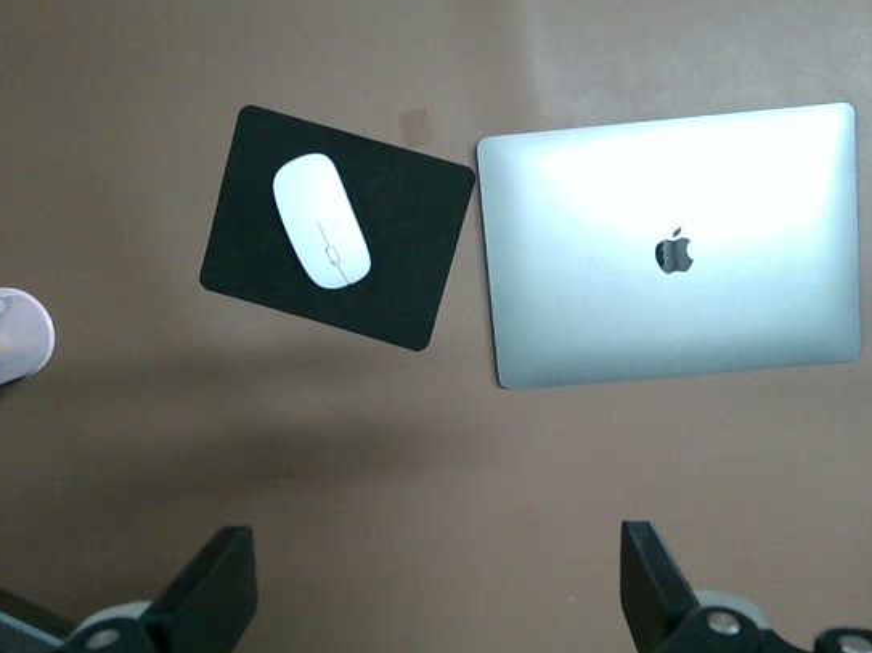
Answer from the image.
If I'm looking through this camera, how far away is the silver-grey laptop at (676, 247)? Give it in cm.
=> Close to 51.1cm.
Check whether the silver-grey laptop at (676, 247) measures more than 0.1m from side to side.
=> Yes.
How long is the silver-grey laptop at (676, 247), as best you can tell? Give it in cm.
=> Roughly 30.1cm at its longest.
